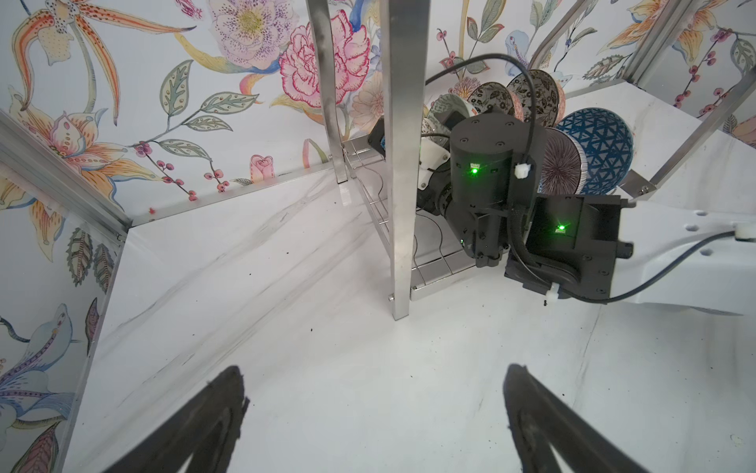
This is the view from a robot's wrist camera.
Prompt: In photo terms, if a rope tied to the purple-striped bowl located at (562, 164) is pulled rightwards, does the purple-striped bowl located at (562, 164) move away from the centre or toward the centre?
1. away from the centre
2. toward the centre
Response: 1

Prompt: If the purple-striped bowl located at (562, 164) had to be moved to sit on the centre marker, should it go right or left?
1. right
2. left
Response: 2

Prompt: Which vertical line of a 3x3 composition grid lies farther from the blue-triangle bowl located at (593, 151): right or left?
1. left
2. right
Response: 1

